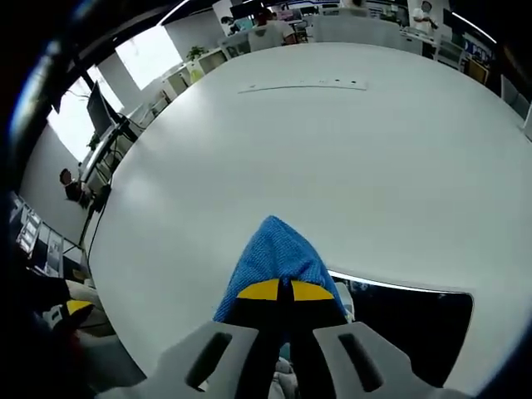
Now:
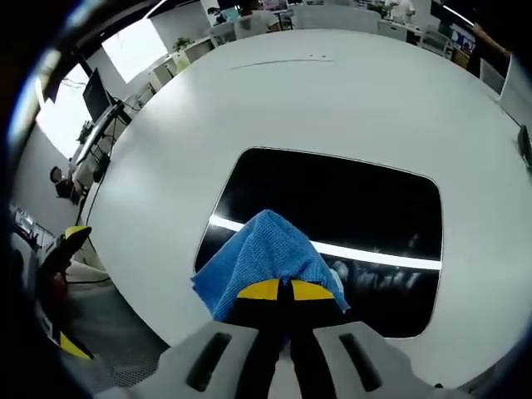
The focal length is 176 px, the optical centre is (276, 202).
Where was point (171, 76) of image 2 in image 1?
[186, 85]
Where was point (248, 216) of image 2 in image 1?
hidden
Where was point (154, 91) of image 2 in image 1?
[168, 100]
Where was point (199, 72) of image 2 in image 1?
[205, 92]
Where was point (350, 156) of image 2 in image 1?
[391, 279]
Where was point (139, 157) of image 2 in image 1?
[134, 206]
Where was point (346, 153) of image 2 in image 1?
[387, 273]
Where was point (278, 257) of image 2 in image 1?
moved
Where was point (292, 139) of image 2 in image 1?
[319, 244]
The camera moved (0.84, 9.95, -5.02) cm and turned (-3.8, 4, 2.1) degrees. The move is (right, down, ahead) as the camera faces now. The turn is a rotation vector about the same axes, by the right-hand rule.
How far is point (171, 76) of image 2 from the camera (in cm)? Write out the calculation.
Same point in image 1: (186, 85)
Lens distortion: too large to triangulate
Depth by eye: about 309.9 cm
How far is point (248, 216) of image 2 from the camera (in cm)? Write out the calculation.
Same point in image 1: hidden, so can't triangulate
Depth by eye: about 16.1 cm
